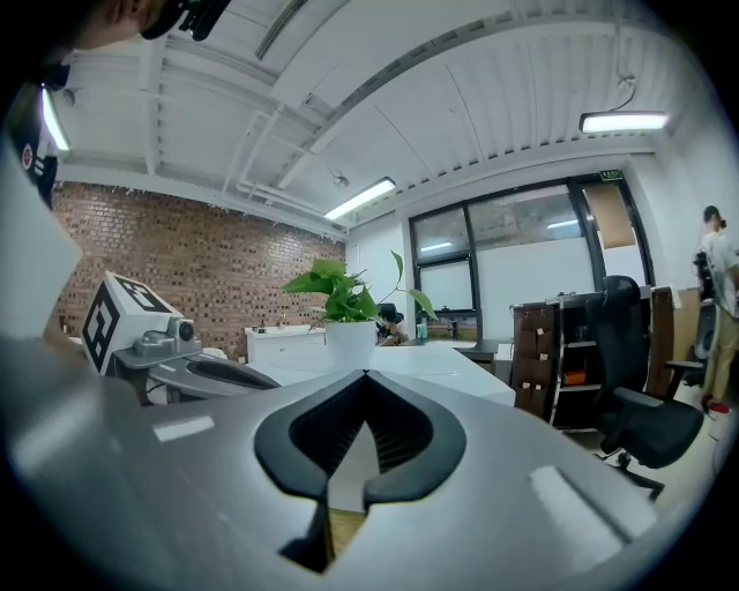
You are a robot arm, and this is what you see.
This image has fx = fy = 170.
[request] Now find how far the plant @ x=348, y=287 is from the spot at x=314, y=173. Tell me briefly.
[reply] The estimated distance from the plant @ x=348, y=287 to the spot at x=314, y=173 is 2.42 m.
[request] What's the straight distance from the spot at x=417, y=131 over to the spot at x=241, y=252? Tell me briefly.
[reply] Measured in 3D, the distance from the spot at x=417, y=131 to the spot at x=241, y=252 is 2.59 m.
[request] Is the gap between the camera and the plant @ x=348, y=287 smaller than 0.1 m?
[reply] no
